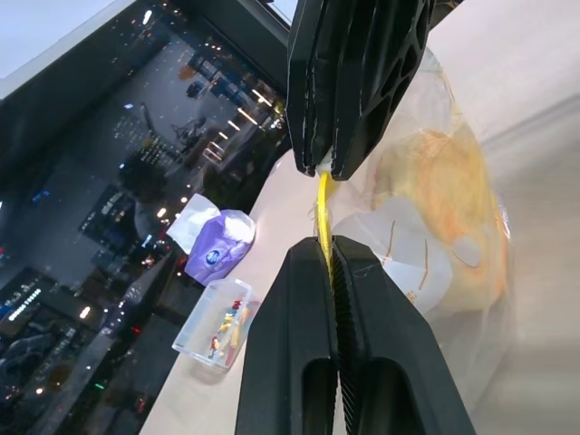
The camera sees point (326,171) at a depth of 11cm.
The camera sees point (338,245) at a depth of 9cm.
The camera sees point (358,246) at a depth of 9cm.
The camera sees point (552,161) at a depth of 22cm.
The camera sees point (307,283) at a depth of 7cm.
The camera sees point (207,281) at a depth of 59cm.
